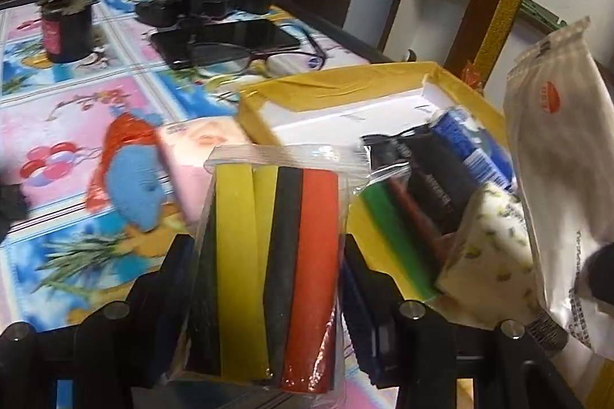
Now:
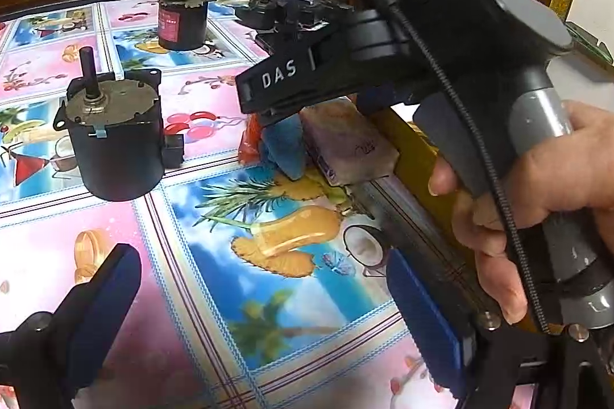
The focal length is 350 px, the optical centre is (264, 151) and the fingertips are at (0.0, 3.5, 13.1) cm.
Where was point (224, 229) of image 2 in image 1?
[62, 297]
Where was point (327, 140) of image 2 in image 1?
[190, 175]
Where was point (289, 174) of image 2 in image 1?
[140, 224]
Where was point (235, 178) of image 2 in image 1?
[82, 230]
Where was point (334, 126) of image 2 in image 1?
[199, 157]
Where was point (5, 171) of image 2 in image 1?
out of view
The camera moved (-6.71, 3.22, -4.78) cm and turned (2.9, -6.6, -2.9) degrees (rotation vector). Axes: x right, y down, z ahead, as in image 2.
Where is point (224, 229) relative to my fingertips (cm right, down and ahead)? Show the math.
Match in image 1: (62, 297)
Lens distortion: too large to triangulate
Depth by eye ≈ 20.2 cm
Right of the camera = (x - centre x) * depth / focal length = (224 - 264) * 20.2 / 350 = -2.3 cm
Down from the camera = (y - centre y) * depth / focal length = (229 - 151) * 20.2 / 350 = 4.5 cm
Offset = (right, down, depth) - fingertips = (-2.3, 4.5, 20.2) - (0.0, 3.5, 13.1) = (-2.3, 1.0, 7.1) cm
If I closed now, would that point be between the fingertips? no
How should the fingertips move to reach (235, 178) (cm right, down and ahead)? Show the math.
Match in image 1: (82, 230)
Lens distortion: too large to triangulate
Depth by eye ≈ 23.6 cm
Right of the camera = (x - centre x) * depth / focal length = (235 - 264) * 23.6 / 350 = -2.0 cm
Down from the camera = (y - centre y) * depth / focal length = (178 - 151) * 23.6 / 350 = 1.8 cm
Offset = (right, down, depth) - fingertips = (-2.0, 1.8, 23.6) - (0.0, 3.5, 13.1) = (-2.0, -1.7, 10.5) cm
If I closed now, would that point be between the fingertips? no
